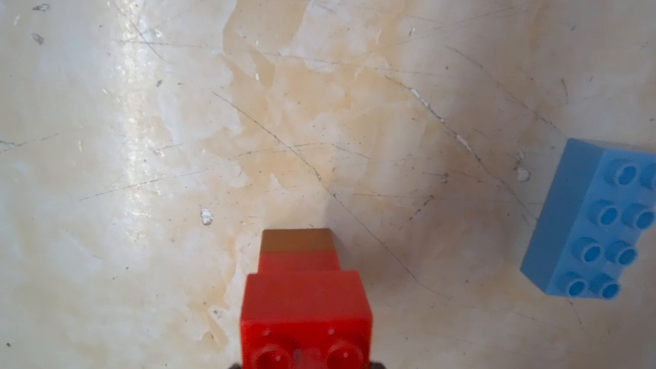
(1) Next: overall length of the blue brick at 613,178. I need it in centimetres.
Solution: roughly 6.5 centimetres
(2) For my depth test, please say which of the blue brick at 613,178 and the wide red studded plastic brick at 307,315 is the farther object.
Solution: the blue brick
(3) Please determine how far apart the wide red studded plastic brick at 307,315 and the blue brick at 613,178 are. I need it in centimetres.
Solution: roughly 13.9 centimetres
